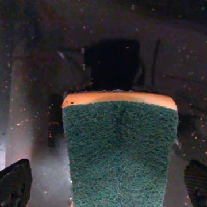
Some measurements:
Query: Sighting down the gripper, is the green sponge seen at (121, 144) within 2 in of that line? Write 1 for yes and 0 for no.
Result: 1
